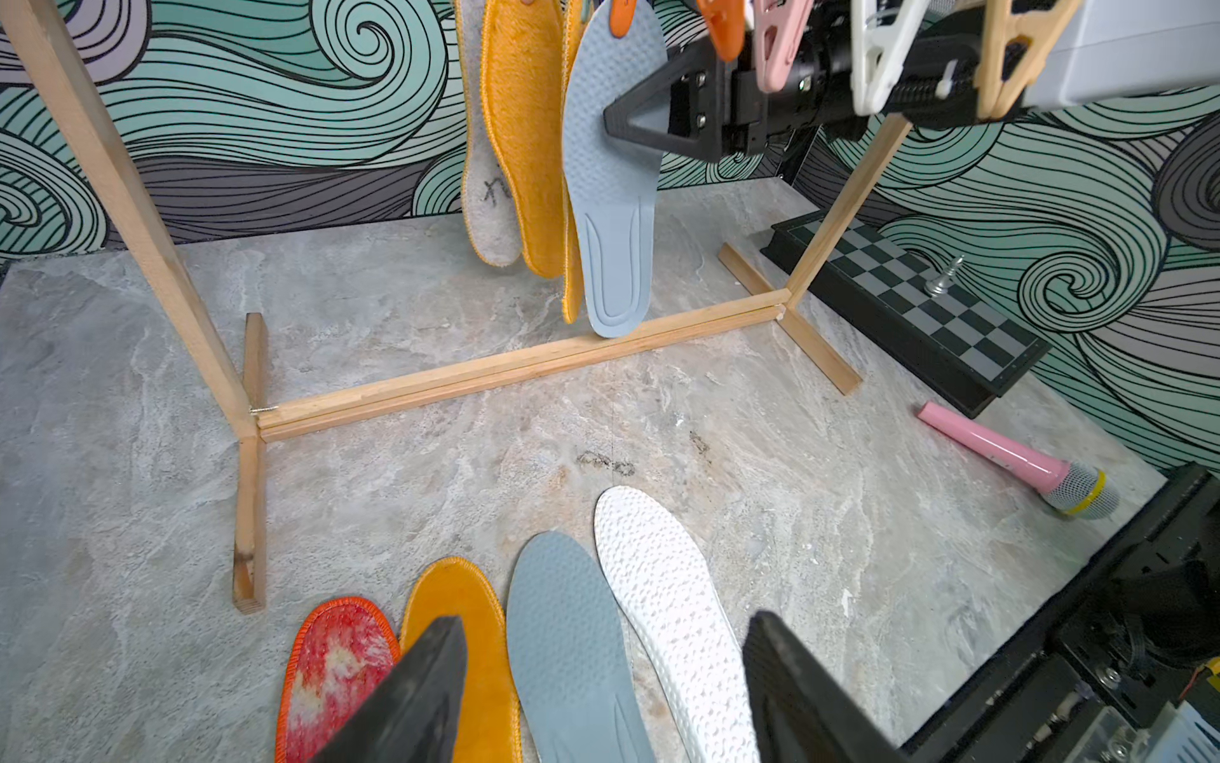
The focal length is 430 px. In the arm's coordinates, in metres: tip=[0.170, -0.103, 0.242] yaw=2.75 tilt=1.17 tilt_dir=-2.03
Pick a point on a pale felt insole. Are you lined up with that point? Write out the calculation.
Pale felt insole: at (491, 198)
Where the gripper would land if it went straight down: (551, 724)
Error right in the picture ~ -0.085 m
Error up in the picture ~ 0.351 m
Picture right, in the arm's axes = (cos(yaw), sin(yaw)) = (cos(2.75), sin(2.75)) = (-0.924, 0.382)
Picture up, in the arm's axes = (-sin(yaw), cos(yaw)) = (-0.382, -0.924)
Move = error right * picture right + error up * picture up = -0.085 * (-0.924, 0.382) + 0.351 * (-0.382, -0.924) = (-0.056, -0.357) m
New position = tip + move = (0.170, -0.103) + (-0.056, -0.357) = (0.114, -0.460) m
Distance to move = sqrt((-0.056)**2 + (-0.357)**2) = 0.361 m
Lined up (within 0.02 m)? 0.361 >= 0.02, so no
